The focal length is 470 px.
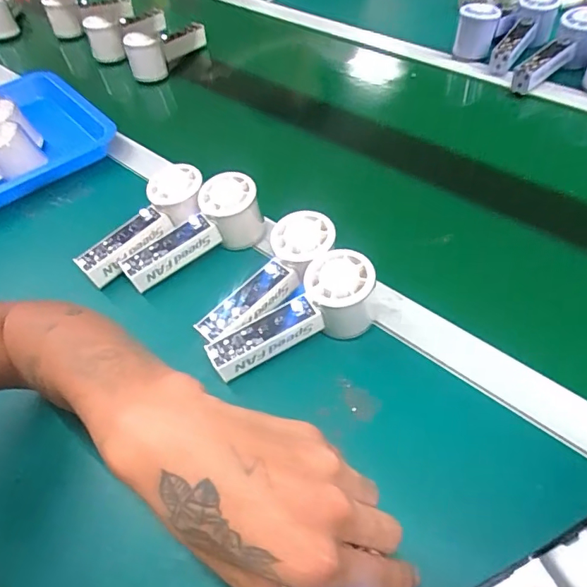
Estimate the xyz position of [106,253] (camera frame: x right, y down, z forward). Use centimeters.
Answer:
(-18.5, -3.9, 47.6)

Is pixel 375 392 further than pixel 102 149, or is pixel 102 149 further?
pixel 102 149

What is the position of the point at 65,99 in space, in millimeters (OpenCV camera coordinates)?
(-336, -286, 720)

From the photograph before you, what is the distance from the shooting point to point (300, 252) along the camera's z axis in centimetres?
40.7

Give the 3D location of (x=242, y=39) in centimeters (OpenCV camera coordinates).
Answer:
(-11.4, -56.6, 109.1)

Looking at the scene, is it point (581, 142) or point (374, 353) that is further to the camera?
point (581, 142)

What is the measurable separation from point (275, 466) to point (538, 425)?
0.780 feet

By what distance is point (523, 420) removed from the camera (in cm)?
35.4

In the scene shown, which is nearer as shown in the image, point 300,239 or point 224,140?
point 300,239

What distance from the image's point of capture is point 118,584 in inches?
12.15

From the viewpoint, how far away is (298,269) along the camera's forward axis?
41.4 cm

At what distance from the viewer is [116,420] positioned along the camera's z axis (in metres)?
0.216

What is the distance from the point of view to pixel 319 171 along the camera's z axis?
2.393 feet

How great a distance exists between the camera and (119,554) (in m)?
0.321

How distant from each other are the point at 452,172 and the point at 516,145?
205mm

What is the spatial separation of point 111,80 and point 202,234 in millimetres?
576

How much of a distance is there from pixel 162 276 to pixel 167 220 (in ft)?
0.192

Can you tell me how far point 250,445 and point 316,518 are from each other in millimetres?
43

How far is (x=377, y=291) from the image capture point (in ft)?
1.467

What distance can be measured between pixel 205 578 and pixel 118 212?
1.467 feet

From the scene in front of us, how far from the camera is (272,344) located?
387mm

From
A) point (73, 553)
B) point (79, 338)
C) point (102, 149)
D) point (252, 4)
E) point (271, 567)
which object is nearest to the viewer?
point (271, 567)

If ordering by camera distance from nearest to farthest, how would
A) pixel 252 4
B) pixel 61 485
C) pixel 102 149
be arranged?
1. pixel 61 485
2. pixel 102 149
3. pixel 252 4
